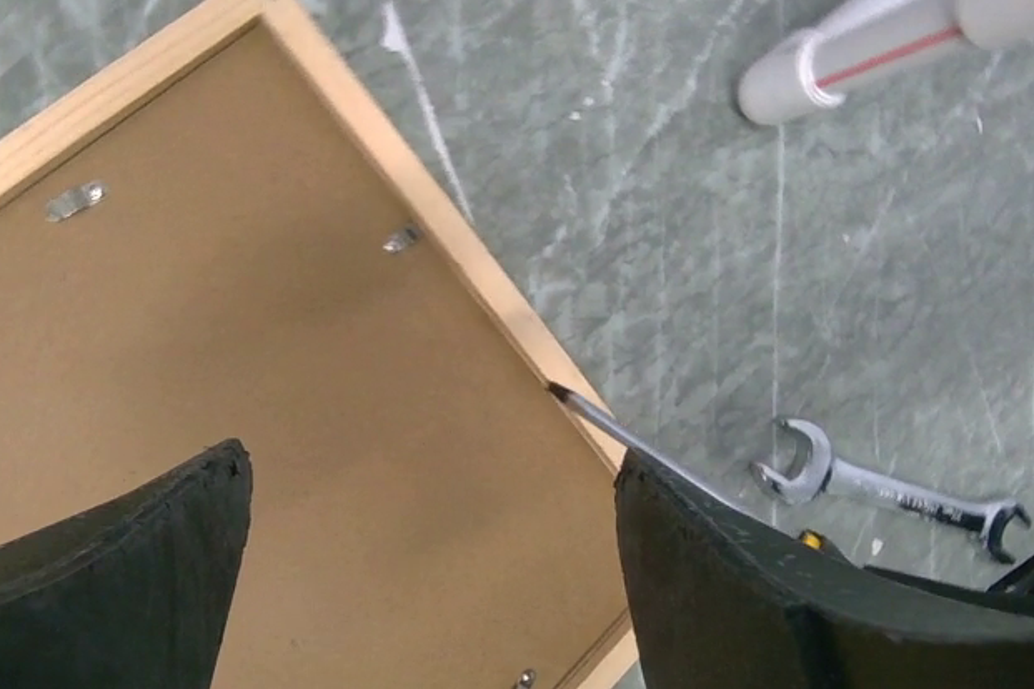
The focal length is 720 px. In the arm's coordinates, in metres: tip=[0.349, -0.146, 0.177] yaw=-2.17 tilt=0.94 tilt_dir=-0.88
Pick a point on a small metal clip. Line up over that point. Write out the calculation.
Small metal clip: pixel (84, 195)
Going straight down, the gripper lands at: (312, 416)
Error right in the image ≈ -0.085 m
Error up in the image ≈ 0.082 m
Image right, in the arm's axes = (cos(yaw), sin(yaw)) = (cos(-2.17), sin(-2.17)) = (-0.564, -0.826)
Image up, in the arm's axes = (-sin(yaw), cos(yaw)) = (0.826, -0.564)
Move = error right × image right + error up × image up = -0.085 × (-0.564, -0.826) + 0.082 × (0.826, -0.564) = (0.116, 0.024) m
New position = tip + move = (0.349, -0.146) + (0.116, 0.024) = (0.465, -0.122) m
Length of the move = √(0.116² + 0.024²) = 0.118 m
Lined up before moving (within 0.02 m)? 0.118 ≥ 0.02, so no
